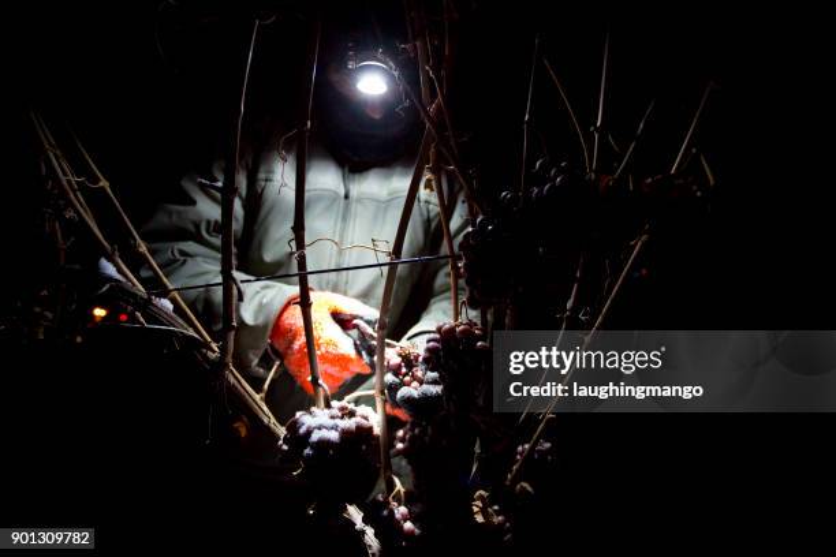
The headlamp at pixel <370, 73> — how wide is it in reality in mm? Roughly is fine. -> 60
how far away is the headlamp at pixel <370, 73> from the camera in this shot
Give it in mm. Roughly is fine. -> 772
